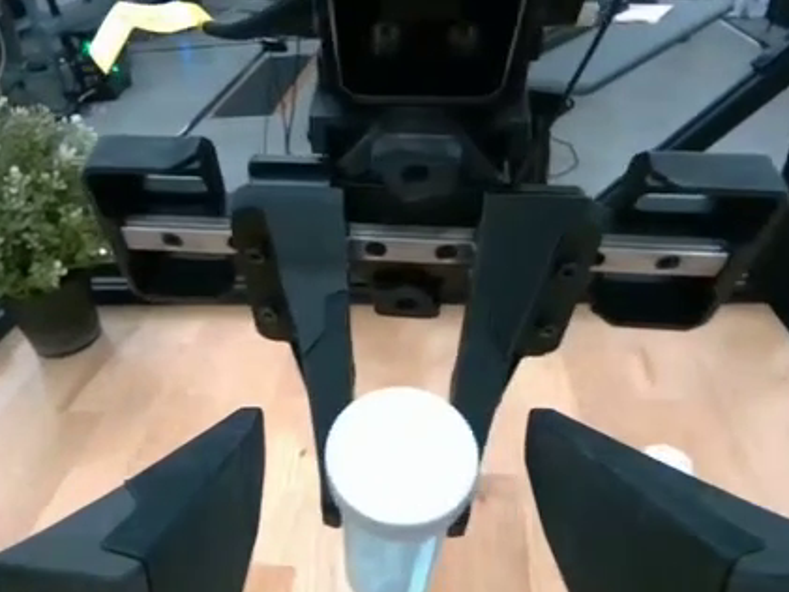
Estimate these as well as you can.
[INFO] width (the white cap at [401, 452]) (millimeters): 26
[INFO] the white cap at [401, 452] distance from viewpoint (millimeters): 104
